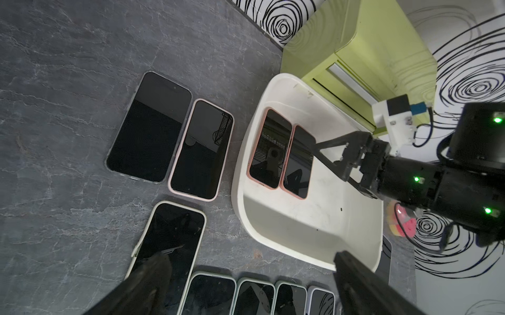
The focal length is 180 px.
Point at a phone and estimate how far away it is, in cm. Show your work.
Location: (139, 156)
Endpoints: (131, 176), (174, 82)
Span in the image = sqrt((174 - 131)^2 + (176 - 82)^2) = 103 px
True span: about 15.0 cm
Depth = focal length * true span / span in the image = 180 * 15.0 / 103 = 26.2 cm
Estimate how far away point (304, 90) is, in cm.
33.8
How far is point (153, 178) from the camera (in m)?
0.244
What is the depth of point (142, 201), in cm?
23.8
